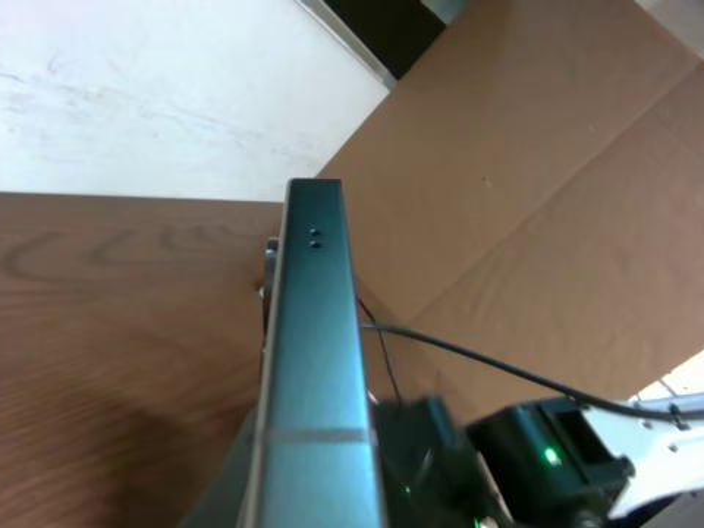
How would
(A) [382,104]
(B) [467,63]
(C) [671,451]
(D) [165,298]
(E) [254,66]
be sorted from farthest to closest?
(A) [382,104] > (B) [467,63] > (E) [254,66] > (D) [165,298] > (C) [671,451]

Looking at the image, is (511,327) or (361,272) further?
(361,272)

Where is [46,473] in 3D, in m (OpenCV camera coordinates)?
(-0.231, 0.158, 0.342)

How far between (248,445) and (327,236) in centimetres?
5.0

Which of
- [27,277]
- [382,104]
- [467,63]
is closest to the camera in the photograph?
[27,277]

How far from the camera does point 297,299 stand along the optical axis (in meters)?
0.092

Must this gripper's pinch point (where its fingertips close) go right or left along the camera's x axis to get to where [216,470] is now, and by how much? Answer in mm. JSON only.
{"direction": "left", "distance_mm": 126}

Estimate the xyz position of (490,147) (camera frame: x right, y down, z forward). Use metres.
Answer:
(0.288, -0.245, 1.019)

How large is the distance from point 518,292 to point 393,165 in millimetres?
391

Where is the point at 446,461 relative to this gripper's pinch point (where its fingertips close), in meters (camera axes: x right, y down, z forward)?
(0.060, 0.077, 0.175)

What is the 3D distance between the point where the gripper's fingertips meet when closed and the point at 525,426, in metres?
0.271

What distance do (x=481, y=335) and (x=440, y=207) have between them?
0.962 ft

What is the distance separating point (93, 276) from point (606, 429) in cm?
51.5

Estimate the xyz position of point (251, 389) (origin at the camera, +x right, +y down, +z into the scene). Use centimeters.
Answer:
(-12.7, 15.8, 59.2)

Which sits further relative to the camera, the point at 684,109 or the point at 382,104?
the point at 382,104

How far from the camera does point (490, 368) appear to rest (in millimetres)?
1060

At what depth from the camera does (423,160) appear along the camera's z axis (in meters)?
1.075

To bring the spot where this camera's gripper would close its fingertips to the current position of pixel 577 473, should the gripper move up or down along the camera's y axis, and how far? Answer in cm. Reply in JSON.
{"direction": "down", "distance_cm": 9.4}

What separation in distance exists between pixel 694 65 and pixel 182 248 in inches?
36.85

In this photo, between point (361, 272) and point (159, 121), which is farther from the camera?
point (361, 272)

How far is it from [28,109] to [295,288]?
1.693 feet

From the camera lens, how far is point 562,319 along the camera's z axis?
0.997m

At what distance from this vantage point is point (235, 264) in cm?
79.3

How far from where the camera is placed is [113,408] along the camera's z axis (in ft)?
1.391

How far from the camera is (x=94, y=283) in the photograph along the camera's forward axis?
517mm

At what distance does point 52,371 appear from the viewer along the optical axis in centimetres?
40.3

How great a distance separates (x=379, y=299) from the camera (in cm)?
114.1
